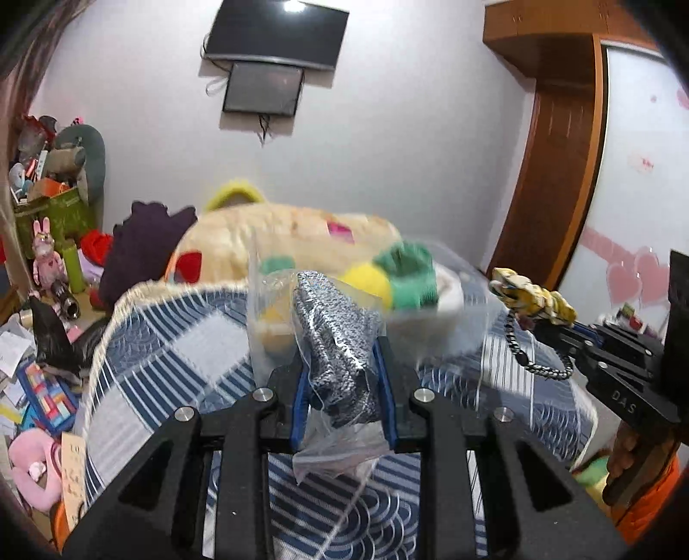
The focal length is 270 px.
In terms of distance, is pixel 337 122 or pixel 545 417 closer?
pixel 545 417

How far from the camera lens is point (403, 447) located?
0.064m

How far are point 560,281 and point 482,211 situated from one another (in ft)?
3.631

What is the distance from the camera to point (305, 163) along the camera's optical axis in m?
1.402

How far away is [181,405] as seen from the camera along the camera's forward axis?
0.170 m

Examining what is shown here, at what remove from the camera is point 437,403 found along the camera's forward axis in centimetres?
7.2

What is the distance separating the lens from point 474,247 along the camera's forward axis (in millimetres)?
2160

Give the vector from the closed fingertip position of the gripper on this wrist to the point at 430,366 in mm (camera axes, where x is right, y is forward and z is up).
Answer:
(88, 119, -55)

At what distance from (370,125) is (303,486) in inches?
64.71

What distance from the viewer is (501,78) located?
4.525ft

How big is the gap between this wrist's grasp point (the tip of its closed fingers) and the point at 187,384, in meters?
0.160

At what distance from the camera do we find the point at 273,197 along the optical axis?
1.448 meters

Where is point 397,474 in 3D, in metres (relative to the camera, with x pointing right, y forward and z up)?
(0.039, 0.153, -0.144)

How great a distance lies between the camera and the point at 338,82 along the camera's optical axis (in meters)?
1.193

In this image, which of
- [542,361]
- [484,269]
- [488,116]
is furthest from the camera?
[484,269]

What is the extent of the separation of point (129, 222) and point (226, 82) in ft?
3.290

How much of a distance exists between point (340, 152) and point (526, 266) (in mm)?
1677

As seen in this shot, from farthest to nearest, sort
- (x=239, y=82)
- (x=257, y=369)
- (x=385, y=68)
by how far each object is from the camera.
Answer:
(x=385, y=68) > (x=239, y=82) > (x=257, y=369)

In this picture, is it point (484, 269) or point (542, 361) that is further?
point (484, 269)

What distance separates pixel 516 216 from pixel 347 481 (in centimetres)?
236.7

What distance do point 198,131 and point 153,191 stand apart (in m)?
0.433

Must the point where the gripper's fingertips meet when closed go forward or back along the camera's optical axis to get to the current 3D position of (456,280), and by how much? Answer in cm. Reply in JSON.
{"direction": "forward", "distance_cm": 12.9}

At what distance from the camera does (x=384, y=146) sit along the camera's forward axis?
4.853 ft

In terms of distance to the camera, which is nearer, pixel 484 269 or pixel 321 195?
pixel 321 195

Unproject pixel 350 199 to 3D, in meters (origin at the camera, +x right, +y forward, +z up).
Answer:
(0.034, 1.599, 0.490)

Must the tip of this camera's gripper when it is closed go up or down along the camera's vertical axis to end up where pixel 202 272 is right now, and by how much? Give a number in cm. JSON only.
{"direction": "up", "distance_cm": 4.9}

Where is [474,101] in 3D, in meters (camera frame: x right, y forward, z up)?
(0.953, 1.449, 1.299)
